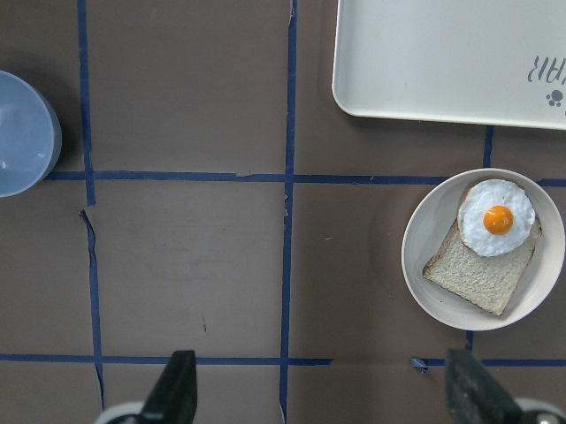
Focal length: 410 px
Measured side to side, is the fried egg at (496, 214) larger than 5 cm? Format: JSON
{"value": true}
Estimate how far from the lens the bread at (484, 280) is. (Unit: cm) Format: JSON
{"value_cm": 50.0}
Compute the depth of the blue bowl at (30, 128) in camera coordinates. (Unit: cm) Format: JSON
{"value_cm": 47.5}
